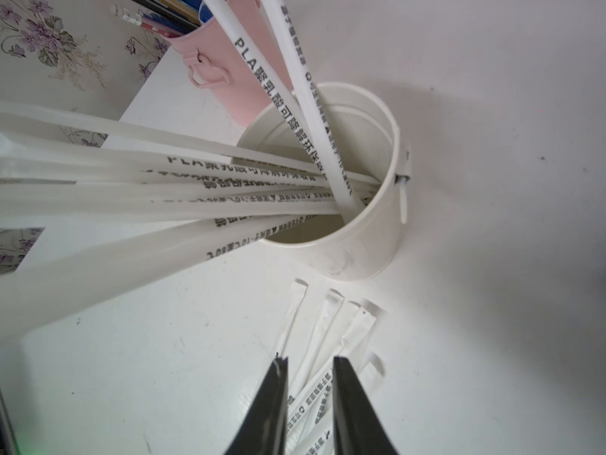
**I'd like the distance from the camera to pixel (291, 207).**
140 mm

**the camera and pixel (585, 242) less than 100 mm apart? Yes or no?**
no

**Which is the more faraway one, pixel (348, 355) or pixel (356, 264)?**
pixel (348, 355)

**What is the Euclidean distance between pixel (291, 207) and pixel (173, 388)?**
227 mm

